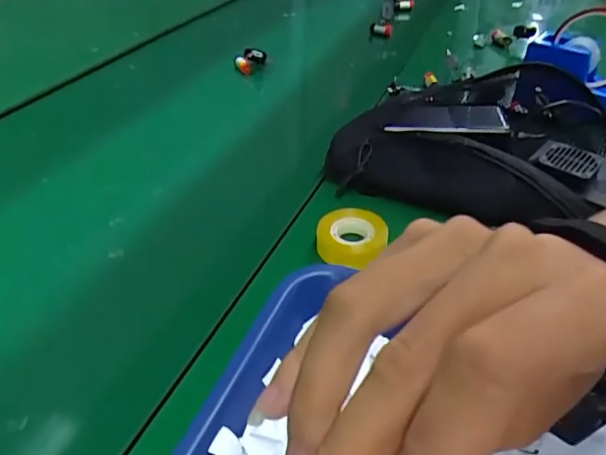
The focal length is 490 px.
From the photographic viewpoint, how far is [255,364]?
0.295 meters

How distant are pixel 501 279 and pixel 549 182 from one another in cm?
31.3

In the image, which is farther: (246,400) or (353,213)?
(353,213)

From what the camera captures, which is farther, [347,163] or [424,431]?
[347,163]

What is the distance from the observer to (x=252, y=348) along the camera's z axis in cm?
29.7

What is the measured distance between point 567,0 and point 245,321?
4.723ft

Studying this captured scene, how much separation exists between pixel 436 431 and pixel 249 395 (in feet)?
0.631

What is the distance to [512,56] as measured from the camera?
787 mm

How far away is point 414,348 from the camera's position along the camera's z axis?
0.124 metres

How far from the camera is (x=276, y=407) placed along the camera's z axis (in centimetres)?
15.9

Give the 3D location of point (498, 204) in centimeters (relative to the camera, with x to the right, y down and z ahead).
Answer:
(17.4, -2.1, 43.5)

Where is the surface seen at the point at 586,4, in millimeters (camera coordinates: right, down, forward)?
(841, -660, 1452)

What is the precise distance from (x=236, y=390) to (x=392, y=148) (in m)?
0.280

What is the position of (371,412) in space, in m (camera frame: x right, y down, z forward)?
(0.017, 0.046, 0.122)

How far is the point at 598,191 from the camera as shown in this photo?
0.393 metres

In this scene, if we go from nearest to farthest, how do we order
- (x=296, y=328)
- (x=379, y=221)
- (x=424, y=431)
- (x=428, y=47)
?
(x=424, y=431) → (x=296, y=328) → (x=379, y=221) → (x=428, y=47)

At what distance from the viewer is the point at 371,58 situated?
88.6 centimetres

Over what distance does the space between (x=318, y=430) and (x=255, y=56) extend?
2.116ft

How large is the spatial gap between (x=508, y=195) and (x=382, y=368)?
34.4cm

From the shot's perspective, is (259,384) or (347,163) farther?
(347,163)

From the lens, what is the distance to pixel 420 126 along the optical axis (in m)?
0.469

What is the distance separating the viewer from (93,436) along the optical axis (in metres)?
1.013

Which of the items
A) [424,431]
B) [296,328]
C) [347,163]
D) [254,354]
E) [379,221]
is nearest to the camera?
[424,431]
